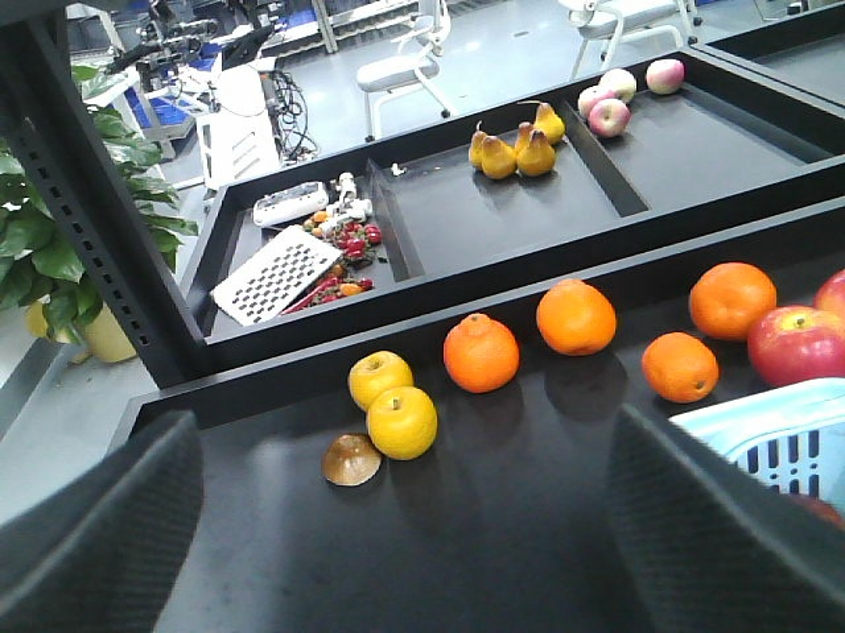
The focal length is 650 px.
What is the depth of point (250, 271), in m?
1.216
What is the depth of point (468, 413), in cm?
79.1
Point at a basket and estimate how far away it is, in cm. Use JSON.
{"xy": [782, 434], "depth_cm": 48.9}
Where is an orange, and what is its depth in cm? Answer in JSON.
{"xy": [734, 293], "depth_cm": 73.7}
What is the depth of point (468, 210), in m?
1.264
